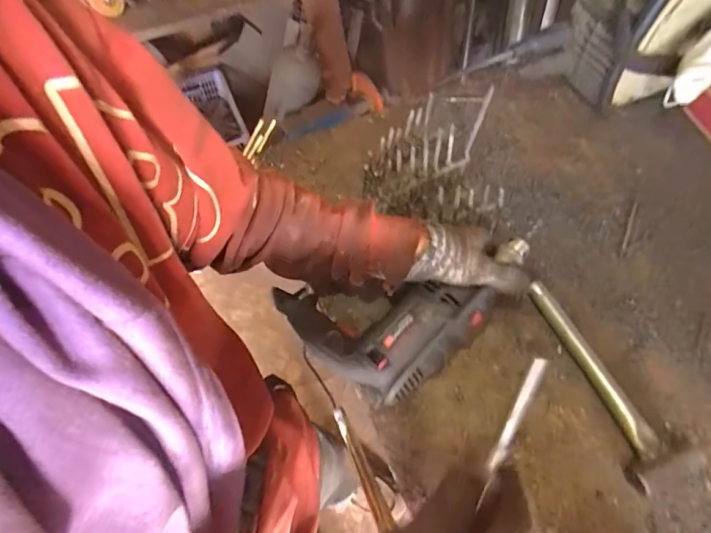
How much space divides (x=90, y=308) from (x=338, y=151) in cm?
50.7

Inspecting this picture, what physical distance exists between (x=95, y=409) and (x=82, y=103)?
0.456 ft

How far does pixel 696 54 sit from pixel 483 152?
0.279 metres

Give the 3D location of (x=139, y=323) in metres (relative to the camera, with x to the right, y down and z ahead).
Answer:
(-0.088, 0.023, 0.179)

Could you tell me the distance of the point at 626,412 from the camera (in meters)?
0.418

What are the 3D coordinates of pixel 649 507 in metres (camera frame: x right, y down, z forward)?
(0.288, 0.235, 0.377)

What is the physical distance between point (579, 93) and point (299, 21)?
0.936m

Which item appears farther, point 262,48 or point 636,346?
point 262,48

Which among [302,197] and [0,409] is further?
[302,197]

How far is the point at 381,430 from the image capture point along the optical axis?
0.460m

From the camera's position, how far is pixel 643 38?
0.504m

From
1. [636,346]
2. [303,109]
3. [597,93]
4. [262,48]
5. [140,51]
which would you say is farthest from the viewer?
[262,48]

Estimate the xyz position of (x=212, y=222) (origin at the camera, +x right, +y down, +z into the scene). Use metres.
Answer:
(-0.116, -0.037, 0.351)

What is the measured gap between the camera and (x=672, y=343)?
1.487 feet

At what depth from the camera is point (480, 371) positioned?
476mm

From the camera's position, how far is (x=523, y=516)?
9.40 inches

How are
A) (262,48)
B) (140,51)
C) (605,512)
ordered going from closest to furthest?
1. (140,51)
2. (605,512)
3. (262,48)

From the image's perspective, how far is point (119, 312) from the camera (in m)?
0.171

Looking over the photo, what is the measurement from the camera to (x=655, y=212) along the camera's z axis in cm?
53.4

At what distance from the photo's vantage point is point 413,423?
0.456 meters

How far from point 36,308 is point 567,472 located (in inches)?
18.42

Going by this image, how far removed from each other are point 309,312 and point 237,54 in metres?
1.382

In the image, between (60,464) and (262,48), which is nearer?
(60,464)
